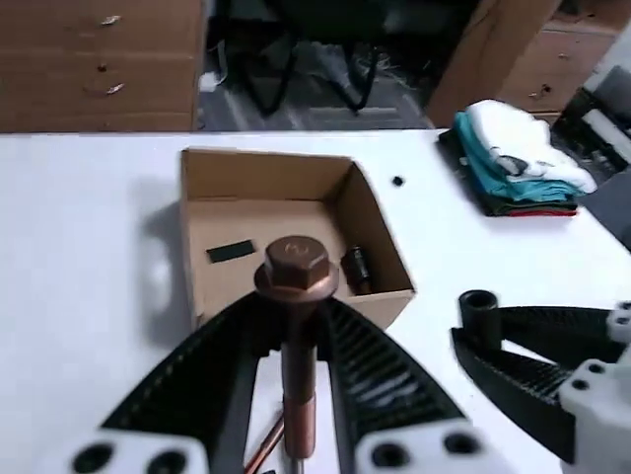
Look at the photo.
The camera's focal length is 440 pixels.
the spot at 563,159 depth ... 0.66 metres
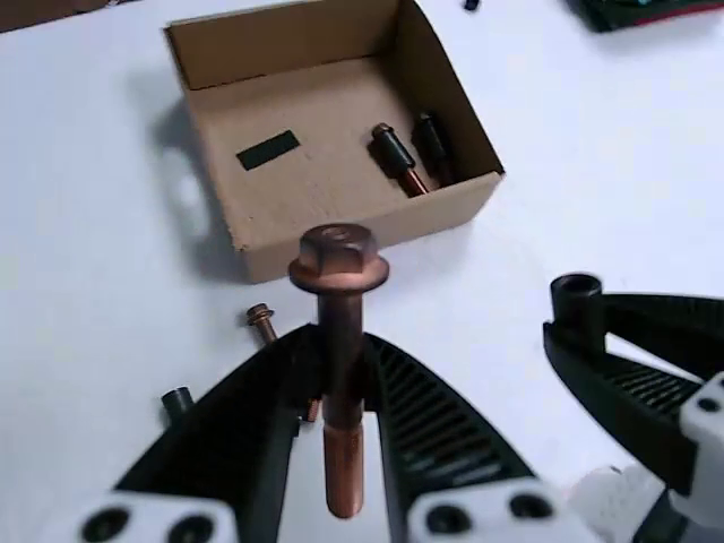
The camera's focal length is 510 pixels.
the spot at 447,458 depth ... 0.09 metres
